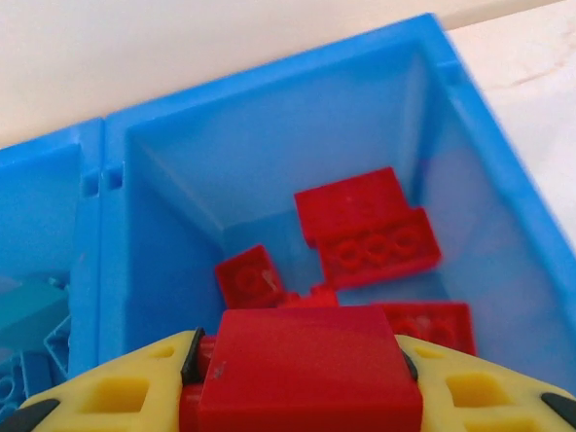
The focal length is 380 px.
the point at [460, 378] depth estimate: 2.6 inches.
the point at [17, 153] distance from viewpoint: 6.9 inches.
range offset the point at [6, 404] behind the point at [142, 143]: 1.7 inches.
true distance the point at [6, 404] to the point at [501, 90]: 14.5 inches.
the point at [126, 258] or the point at [501, 90] in front: The point at [126, 258].
camera range to the point at [26, 408]: 2.3 inches.
